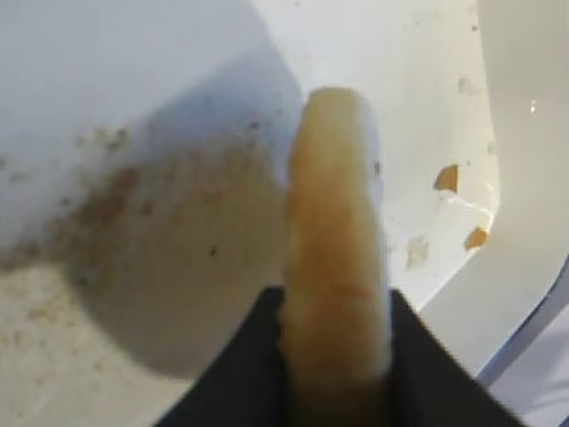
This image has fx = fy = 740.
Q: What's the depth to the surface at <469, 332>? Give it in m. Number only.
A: 0.225
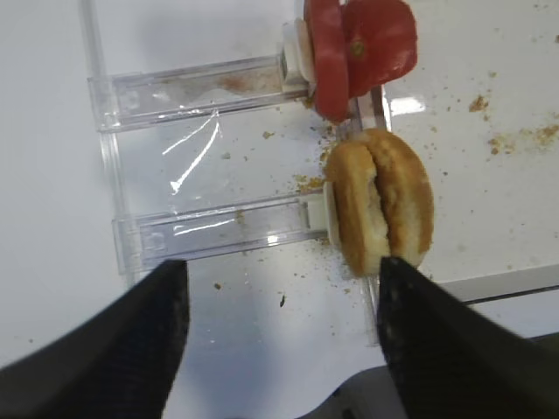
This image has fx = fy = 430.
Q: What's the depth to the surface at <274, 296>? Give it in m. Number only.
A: 0.315
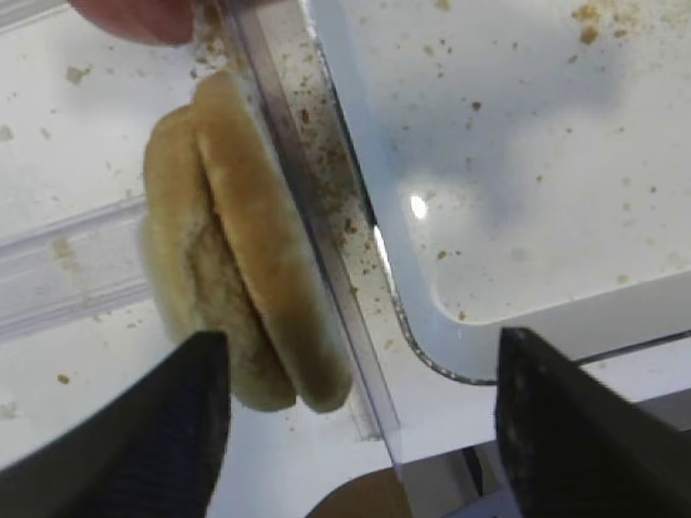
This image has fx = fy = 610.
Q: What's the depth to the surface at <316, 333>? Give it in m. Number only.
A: 0.124
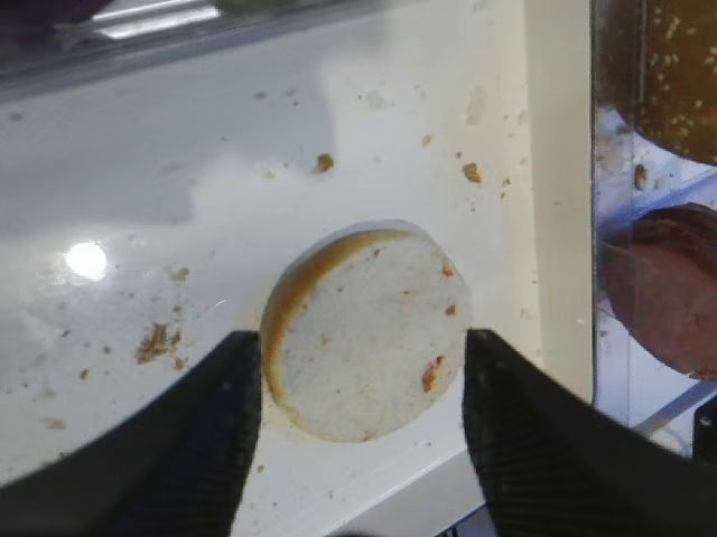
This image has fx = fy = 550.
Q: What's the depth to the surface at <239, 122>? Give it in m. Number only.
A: 0.171
